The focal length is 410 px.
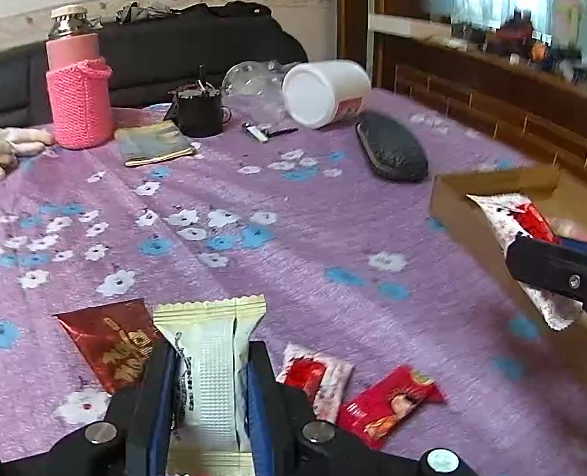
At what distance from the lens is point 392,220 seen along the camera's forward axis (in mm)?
347

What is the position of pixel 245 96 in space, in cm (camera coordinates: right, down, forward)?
(-6.0, -19.3, 53.1)

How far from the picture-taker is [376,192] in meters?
0.39

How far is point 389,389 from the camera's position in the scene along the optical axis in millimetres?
186

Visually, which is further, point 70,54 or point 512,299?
point 70,54

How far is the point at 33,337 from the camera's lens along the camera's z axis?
20.5 cm

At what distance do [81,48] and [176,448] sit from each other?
0.48 metres

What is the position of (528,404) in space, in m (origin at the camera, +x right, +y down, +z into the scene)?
(0.140, 0.091, 0.194)

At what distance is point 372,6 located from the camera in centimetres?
140.9

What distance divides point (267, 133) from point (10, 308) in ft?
1.22

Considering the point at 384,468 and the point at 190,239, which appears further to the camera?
the point at 190,239

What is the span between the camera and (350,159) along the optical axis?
0.46 metres

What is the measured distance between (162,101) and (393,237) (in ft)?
4.08

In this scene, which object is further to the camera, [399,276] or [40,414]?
[399,276]

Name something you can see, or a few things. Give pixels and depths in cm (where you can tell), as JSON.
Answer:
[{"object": "white-and-cream snack packet", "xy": [212, 364], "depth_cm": 10.7}, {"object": "cardboard box", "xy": [471, 212]}, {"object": "dark red packet", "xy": [113, 345], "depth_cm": 17.1}, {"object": "pink knit-sleeved bottle", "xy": [78, 99], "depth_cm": 42.8}]

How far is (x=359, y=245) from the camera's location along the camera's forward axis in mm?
310

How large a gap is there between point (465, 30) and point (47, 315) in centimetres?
148.4

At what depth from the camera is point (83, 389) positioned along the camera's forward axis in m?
0.18
